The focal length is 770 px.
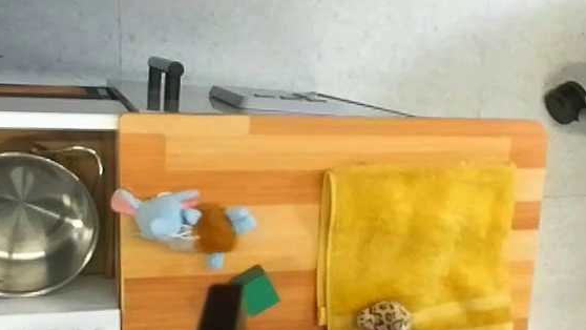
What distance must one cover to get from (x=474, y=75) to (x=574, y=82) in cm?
18.9

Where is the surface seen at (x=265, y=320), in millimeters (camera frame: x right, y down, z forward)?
(-24, 136, 670)

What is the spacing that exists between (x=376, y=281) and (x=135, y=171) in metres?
0.225

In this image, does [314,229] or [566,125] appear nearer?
[314,229]

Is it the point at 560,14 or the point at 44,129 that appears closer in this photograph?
the point at 44,129

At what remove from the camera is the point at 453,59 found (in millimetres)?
1285

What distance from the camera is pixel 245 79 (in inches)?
47.38

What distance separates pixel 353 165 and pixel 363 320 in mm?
134

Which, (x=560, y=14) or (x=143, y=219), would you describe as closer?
(x=143, y=219)

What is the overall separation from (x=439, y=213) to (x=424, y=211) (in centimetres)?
1.4

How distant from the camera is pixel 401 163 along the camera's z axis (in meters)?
0.678

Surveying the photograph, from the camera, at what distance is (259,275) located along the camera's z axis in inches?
25.80

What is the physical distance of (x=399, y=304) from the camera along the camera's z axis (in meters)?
0.658

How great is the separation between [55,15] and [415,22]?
55.0 centimetres

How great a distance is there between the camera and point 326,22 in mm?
1222

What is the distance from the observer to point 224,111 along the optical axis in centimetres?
68.9

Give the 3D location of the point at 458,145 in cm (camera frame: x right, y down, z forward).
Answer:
(14.9, -1.7, 68.9)

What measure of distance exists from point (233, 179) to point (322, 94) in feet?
2.004

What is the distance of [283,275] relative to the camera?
66.8cm

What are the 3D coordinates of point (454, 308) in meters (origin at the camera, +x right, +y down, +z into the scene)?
(0.145, 0.128, 0.676)

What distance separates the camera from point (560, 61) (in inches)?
52.64
